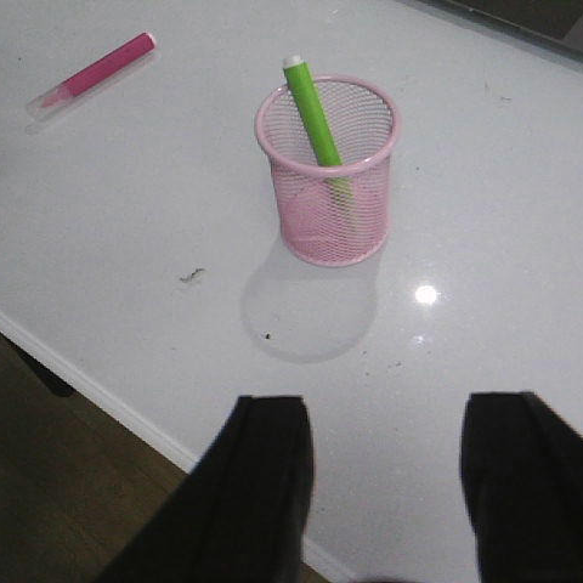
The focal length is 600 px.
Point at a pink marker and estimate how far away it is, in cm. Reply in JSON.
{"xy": [54, 100], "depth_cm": 51.8}
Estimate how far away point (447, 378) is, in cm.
37.8
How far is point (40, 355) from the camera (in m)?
0.385
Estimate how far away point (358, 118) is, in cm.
40.2
